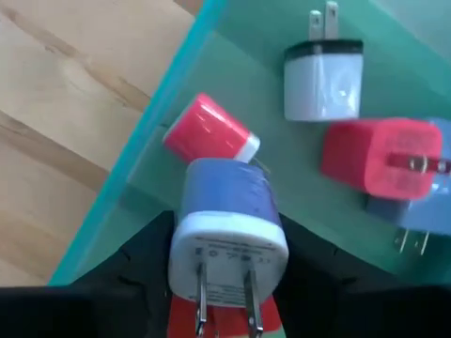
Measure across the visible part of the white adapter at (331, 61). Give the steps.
Actual span ~ 3.3 cm
Opposite edges: (284, 61), (363, 61)
Apparent span = 363 - 284 = 79 px
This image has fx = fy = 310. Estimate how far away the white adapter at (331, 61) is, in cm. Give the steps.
Depth = focal length * actual span / apparent span = 310 * 3.3 / 79 = 12.9 cm
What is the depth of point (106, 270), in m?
0.064
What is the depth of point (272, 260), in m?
0.075
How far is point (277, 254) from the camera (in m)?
0.073
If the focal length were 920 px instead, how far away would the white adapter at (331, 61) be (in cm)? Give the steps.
Depth = focal length * actual span / apparent span = 920 * 3.3 / 79 = 38.4 cm
